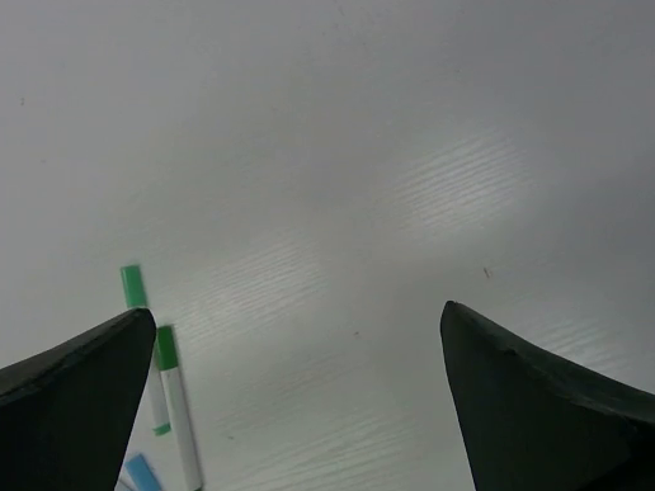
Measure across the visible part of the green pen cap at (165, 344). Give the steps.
True span ≈ 3.0 cm
Edges: (164, 326), (168, 369)
Span in pixels = √((168 - 164)² + (369 - 326)²) = 43 px
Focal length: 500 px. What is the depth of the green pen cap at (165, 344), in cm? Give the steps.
Distance from the camera = focal length · true span / span in pixels = 500 · 3.0 / 43 = 34.9 cm
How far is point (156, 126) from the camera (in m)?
0.354
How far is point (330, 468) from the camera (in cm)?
32.9
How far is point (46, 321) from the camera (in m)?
0.370
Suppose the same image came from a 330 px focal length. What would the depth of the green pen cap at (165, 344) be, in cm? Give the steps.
Distance from the camera = focal length · true span / span in pixels = 330 · 3.0 / 43 = 23.0 cm
